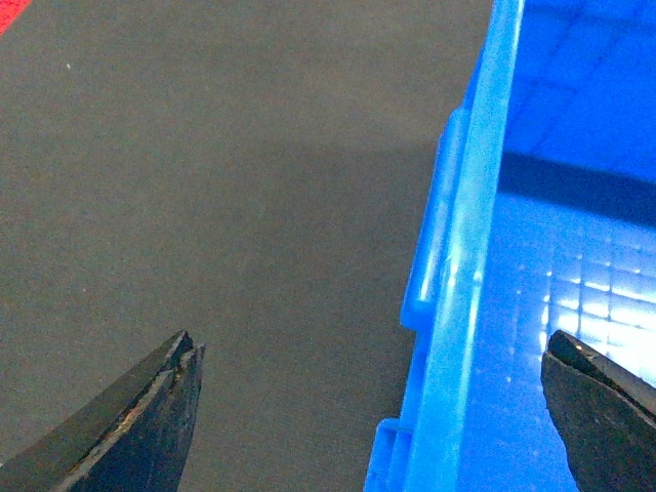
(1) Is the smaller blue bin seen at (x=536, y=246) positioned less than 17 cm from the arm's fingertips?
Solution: No
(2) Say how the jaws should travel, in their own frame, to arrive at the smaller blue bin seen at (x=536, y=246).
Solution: 15.1 cm to the right, 9.3 cm down and 21.2 cm forward
